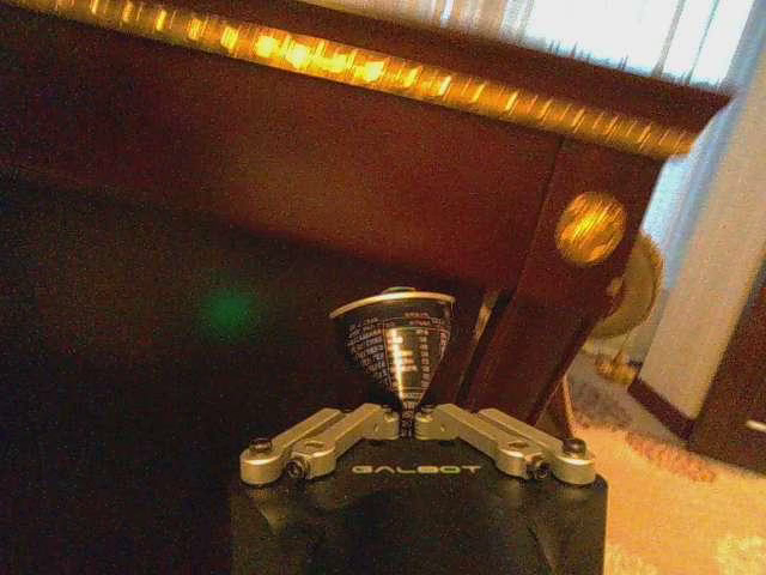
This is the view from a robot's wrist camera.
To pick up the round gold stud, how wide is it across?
4.5 cm
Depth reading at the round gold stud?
31.8 cm
